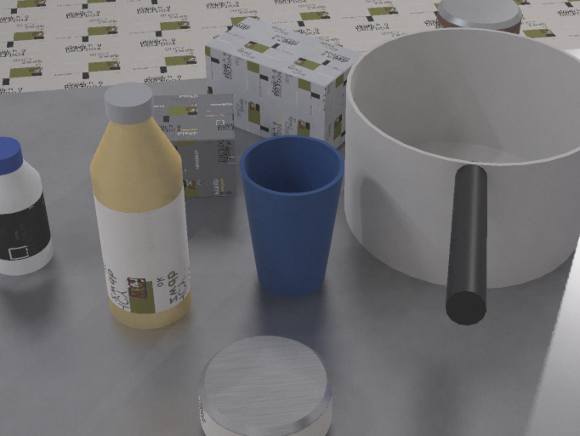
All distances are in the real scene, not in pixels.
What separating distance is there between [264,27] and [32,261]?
31.1 cm

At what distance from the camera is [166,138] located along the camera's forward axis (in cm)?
64.8

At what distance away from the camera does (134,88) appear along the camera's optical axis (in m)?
0.628

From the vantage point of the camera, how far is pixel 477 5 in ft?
2.855

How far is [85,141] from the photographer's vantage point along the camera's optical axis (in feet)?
2.936

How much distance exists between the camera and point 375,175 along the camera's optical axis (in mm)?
727

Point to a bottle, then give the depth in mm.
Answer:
[11,209], 715 mm

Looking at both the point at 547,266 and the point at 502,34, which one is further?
the point at 502,34

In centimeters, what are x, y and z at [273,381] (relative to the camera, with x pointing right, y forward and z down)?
(-1.0, 62.3, 10.3)

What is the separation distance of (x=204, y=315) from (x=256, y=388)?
0.377 ft

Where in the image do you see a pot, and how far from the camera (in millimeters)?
(480, 121), 873 millimeters

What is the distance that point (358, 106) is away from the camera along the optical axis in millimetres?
805

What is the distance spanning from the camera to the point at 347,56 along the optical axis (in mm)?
866

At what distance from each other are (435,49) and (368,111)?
78 mm

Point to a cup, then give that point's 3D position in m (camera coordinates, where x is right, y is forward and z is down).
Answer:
[292, 218], at (0.001, 0.678, 0.000)

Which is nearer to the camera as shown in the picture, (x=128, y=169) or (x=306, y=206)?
(x=128, y=169)

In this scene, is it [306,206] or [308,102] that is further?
[308,102]

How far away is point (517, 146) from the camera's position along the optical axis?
86.9 cm

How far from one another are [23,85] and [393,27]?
3.032ft

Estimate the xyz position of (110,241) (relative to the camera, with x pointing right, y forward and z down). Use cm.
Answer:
(-12.1, 66.7, 1.6)
